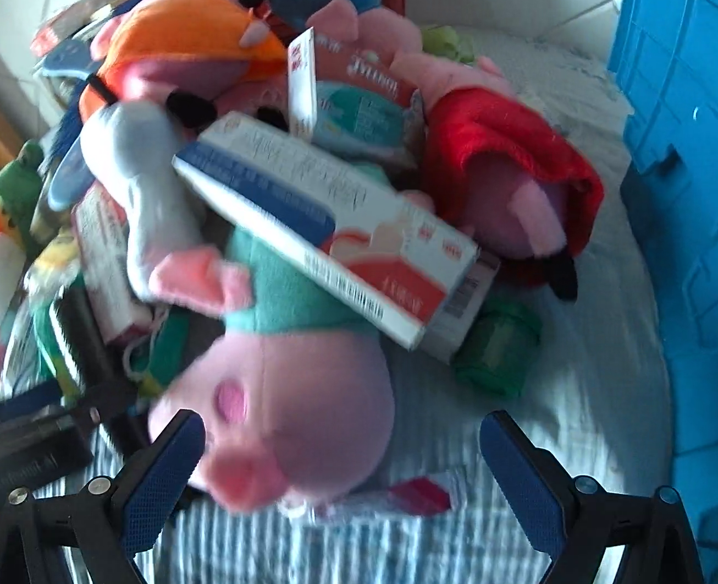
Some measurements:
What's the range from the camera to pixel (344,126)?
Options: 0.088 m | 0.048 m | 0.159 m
0.159 m
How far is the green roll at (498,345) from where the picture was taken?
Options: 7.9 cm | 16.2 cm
16.2 cm
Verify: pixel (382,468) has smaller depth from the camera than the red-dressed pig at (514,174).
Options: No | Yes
No
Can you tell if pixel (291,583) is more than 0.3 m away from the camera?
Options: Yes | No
No
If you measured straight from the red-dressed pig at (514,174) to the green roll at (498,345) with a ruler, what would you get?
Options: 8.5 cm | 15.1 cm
8.5 cm
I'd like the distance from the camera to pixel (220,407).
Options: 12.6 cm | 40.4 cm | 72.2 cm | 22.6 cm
12.6 cm
